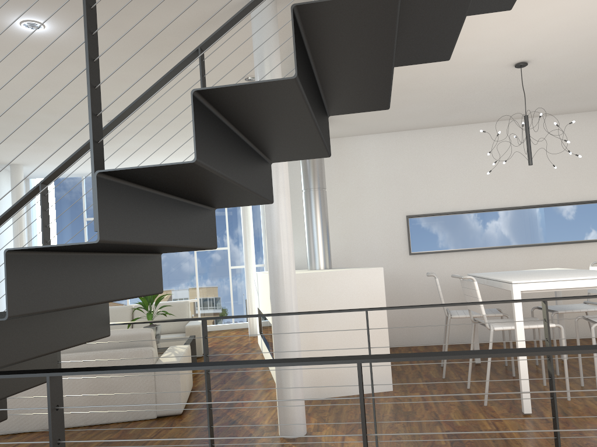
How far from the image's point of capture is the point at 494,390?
3.34 metres

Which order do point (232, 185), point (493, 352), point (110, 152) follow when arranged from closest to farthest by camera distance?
point (493, 352) < point (232, 185) < point (110, 152)

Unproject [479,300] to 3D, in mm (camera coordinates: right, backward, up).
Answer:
(1081, -3085, -380)

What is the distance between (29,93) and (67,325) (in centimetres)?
296

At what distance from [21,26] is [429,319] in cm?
422

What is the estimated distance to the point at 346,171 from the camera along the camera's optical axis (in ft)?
17.7

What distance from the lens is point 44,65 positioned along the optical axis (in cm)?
358

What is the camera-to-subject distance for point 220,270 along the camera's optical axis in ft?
25.6

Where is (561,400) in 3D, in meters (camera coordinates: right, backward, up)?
(1.55, -3.04, -0.96)

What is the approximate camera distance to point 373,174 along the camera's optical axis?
17.6 ft

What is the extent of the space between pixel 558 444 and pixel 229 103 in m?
1.74

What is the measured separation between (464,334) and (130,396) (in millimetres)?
3341

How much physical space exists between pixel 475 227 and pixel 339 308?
7.93ft

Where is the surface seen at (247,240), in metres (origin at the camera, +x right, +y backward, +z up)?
(-0.67, -6.83, -0.04)

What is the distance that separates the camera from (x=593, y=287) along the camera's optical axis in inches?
111

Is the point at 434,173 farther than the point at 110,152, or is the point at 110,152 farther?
the point at 110,152

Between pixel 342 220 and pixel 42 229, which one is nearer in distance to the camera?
pixel 42 229

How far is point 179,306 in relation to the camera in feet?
19.6

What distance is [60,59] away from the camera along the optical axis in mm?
3495

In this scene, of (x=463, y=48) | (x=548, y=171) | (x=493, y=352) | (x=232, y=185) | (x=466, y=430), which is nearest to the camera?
(x=493, y=352)

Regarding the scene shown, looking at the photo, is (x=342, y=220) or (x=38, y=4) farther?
(x=342, y=220)

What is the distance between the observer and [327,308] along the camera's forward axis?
3.49 metres

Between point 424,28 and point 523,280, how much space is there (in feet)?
5.67
